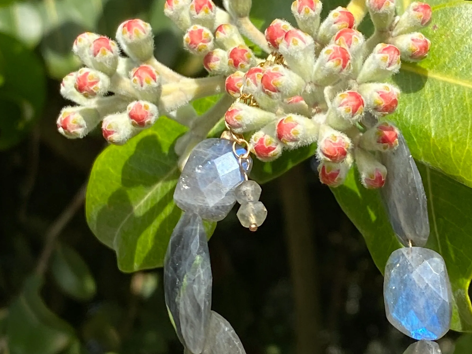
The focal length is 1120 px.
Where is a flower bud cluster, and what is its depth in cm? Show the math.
Location: (265, 91)
Endpoints: (65, 77), (423, 57)
Size in the image = sqrt((423 - 65)^2 + (77 - 57)^2) = 359 px
Physical size ≈ 5.9 cm
Distance from the camera = focal length * physical size / size in the image = 1120 * 5.9 / 359 = 18.4 cm
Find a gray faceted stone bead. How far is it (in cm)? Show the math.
Location: (188, 282)
Endpoints: (187, 213), (191, 352)
Size in the image = sqrt((191 - 187)^2 + (352 - 213)^2) = 139 px
Physical size ≈ 2.4 cm
Distance from the camera = focal length * physical size / size in the image = 1120 * 2.4 / 139 = 19.3 cm
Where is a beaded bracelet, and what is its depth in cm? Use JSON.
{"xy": [224, 351], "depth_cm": 19.9}
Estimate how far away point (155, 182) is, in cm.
21.6
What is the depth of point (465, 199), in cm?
20.5
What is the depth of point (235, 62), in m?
0.184
